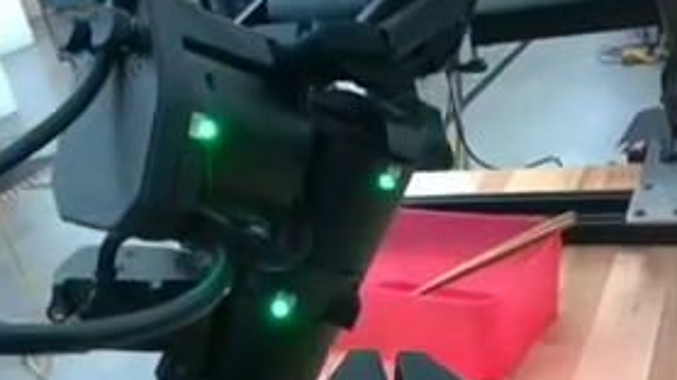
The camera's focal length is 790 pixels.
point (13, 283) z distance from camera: 315.4cm
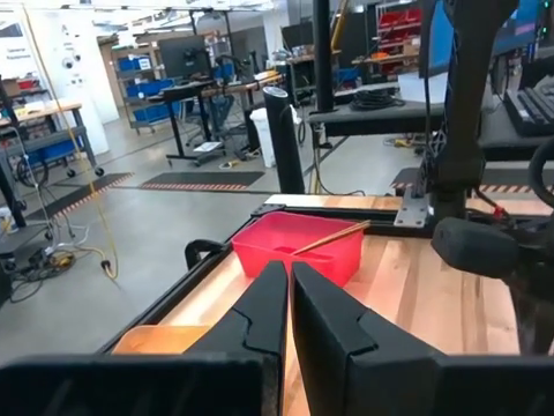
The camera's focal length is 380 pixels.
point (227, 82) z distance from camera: 481.4cm
